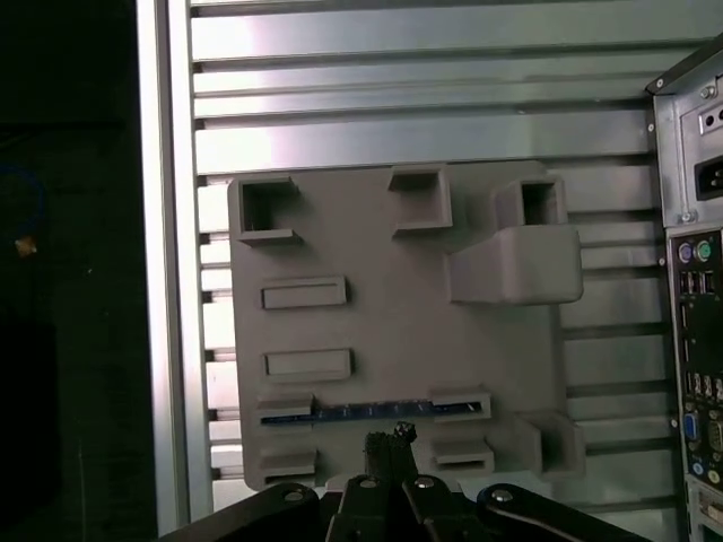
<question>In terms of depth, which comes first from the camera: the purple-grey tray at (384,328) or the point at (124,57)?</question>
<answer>the purple-grey tray at (384,328)</answer>
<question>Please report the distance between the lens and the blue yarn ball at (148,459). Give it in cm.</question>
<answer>no blue yarn ball in this image</answer>
